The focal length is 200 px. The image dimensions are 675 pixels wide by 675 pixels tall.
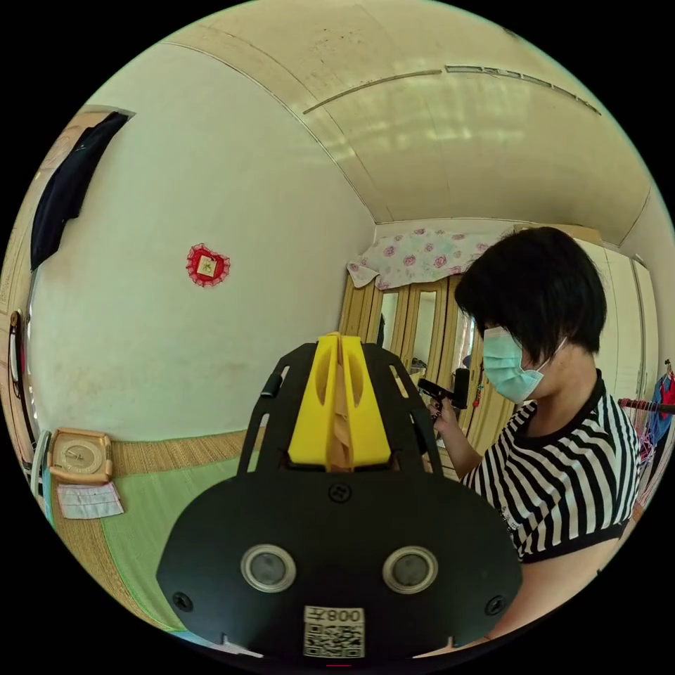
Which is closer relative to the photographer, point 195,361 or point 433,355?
point 195,361

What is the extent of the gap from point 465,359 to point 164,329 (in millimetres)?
2359

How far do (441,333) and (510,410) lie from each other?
3.553 ft

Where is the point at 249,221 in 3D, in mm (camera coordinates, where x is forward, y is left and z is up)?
(1142, 635, 856)

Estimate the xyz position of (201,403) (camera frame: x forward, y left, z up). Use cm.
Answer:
(105.8, 89.3, -37.6)

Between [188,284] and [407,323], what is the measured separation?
1.891 m

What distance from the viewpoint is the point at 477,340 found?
1.631 m

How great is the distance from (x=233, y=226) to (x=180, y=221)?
0.362m

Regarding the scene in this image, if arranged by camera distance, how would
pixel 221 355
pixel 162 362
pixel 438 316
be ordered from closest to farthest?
1. pixel 162 362
2. pixel 221 355
3. pixel 438 316

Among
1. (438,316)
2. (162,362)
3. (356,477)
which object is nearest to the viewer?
(356,477)

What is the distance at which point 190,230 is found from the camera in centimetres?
83.5

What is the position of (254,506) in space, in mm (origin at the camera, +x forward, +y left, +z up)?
(42, 24, -46)

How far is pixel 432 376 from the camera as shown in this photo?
1.805 m

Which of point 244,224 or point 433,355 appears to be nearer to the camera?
point 244,224

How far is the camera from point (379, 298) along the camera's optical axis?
6.965 ft

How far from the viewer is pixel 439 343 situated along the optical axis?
1.797 m

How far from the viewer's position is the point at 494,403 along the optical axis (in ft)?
5.076

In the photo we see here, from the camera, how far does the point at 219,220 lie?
3.165ft

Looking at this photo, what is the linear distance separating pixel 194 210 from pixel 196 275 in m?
0.406

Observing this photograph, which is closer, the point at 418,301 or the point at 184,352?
the point at 184,352

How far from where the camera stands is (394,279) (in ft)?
6.624

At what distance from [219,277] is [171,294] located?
32.4 centimetres

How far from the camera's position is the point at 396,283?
2010mm
